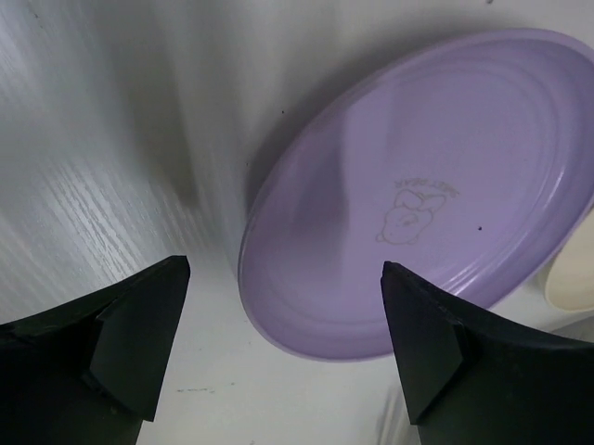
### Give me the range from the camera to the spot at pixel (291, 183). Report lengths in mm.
It's 166mm away.

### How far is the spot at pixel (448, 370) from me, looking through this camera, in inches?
3.2in or so.

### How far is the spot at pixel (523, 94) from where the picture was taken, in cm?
It's 17.3cm away.

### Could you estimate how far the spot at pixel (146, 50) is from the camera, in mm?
Somewhere near 117mm.

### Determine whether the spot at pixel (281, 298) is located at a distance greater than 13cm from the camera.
Yep

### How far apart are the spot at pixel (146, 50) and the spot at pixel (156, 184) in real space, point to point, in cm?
~5.1cm

